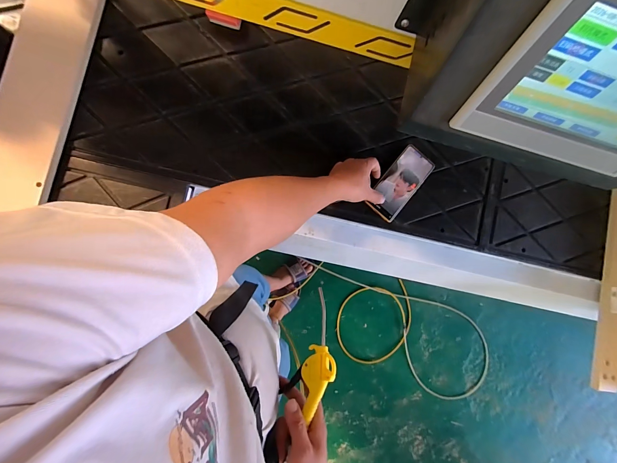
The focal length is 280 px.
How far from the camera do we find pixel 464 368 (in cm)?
151.6

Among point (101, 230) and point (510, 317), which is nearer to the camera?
point (101, 230)

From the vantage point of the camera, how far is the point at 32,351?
0.11 metres

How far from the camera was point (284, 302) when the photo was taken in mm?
1368

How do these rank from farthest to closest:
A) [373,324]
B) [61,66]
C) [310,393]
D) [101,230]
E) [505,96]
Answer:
[373,324] → [61,66] → [310,393] → [505,96] → [101,230]

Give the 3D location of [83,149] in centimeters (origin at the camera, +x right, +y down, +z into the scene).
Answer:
(-42.9, -15.6, 54.1)

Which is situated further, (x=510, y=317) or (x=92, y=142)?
(x=510, y=317)

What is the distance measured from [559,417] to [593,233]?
1545 millimetres

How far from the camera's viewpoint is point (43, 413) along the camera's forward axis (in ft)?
0.35

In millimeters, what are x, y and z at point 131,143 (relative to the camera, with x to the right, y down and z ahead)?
(-345, -172, 551)

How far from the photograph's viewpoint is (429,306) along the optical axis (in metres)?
1.49

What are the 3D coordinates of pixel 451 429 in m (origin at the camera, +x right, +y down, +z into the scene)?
(0.758, 1.046, 1.497)

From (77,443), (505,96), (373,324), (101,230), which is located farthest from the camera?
(373,324)

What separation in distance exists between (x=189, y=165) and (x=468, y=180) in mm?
600

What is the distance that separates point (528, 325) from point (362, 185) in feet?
5.25

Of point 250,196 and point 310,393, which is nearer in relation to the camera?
point 250,196

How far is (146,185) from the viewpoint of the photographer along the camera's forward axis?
55.7 cm

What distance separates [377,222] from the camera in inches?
24.17

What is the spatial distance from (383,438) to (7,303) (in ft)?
5.81

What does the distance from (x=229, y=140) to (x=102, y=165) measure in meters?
0.25

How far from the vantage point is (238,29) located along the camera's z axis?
59.2 centimetres

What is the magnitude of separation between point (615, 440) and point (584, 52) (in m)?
2.48

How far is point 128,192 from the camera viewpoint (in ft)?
1.82
